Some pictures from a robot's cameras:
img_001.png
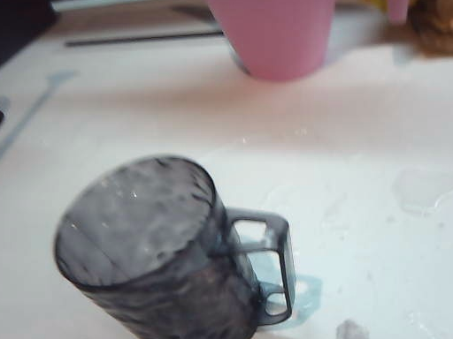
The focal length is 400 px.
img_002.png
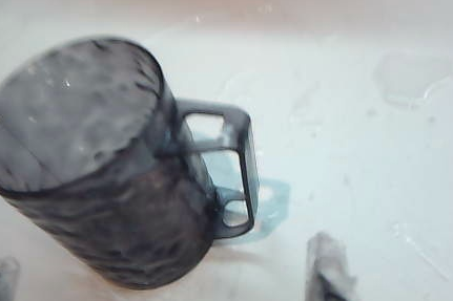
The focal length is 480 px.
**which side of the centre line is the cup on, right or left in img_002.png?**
Left

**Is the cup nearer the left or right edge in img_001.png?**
Left

